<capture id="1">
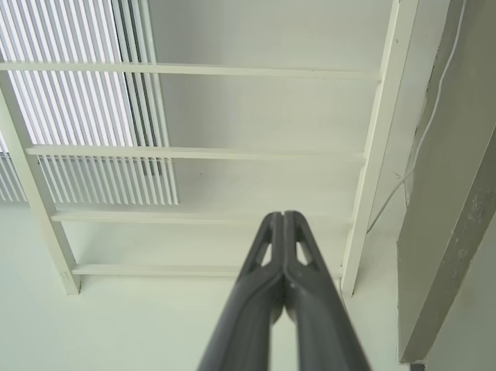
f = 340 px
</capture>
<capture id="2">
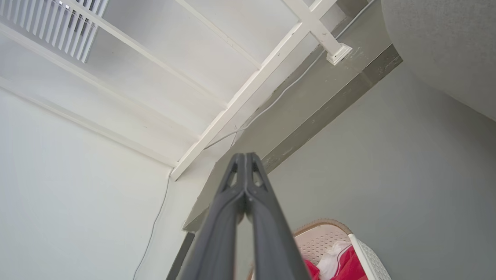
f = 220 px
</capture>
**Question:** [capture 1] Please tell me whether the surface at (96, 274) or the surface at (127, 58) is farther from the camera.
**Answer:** The surface at (96, 274) is further away.

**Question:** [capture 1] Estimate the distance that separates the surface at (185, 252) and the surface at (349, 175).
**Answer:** Around 57.1 centimetres.

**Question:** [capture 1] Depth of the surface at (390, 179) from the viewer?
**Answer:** The depth is 103.6 centimetres.

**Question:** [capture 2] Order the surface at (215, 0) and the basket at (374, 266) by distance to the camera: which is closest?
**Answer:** The basket at (374, 266) is the nearer one.

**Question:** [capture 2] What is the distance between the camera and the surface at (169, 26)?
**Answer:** 84.2 centimetres.

